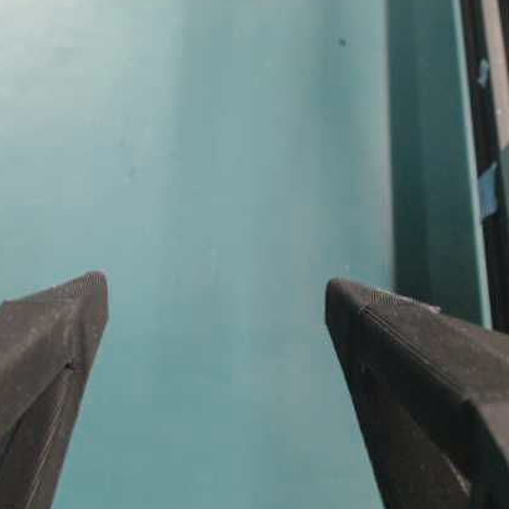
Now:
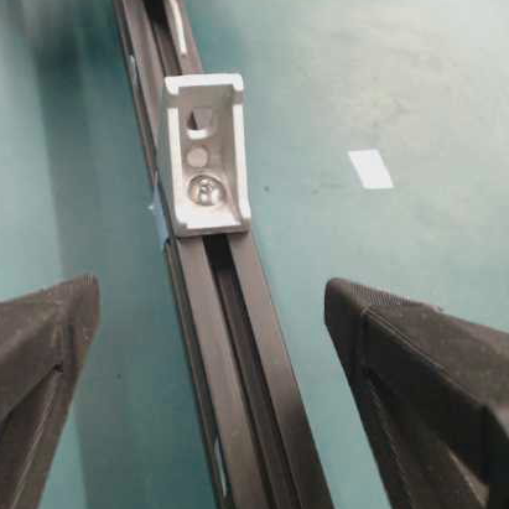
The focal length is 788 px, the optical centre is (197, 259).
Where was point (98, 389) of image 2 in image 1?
hidden
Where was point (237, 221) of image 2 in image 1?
out of view
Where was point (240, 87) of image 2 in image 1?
out of view
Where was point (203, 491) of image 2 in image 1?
hidden
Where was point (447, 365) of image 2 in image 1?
on the gripper
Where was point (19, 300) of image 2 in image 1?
on the gripper
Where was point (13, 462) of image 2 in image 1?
on the gripper
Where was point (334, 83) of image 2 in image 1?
out of view
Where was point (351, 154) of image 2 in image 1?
out of view
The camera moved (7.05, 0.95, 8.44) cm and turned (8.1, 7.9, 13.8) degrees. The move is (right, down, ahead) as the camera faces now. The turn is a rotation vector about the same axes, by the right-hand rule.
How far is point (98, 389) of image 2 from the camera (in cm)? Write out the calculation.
Match in image 1: hidden, so can't triangulate
Depth by eye ~ 20.4 cm
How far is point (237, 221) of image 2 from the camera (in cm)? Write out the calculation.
Match in image 1: out of view, so can't triangulate
Depth by eye ~ 19.1 cm
